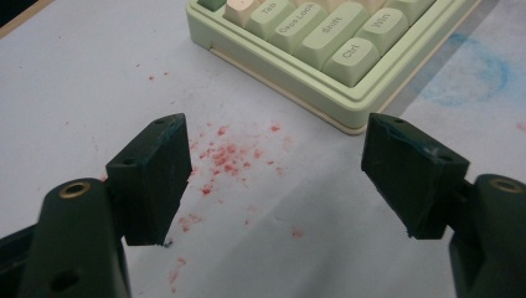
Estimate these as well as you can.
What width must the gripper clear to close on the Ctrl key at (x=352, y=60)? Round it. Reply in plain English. The Ctrl key at (x=352, y=60) has a width of 2 cm.
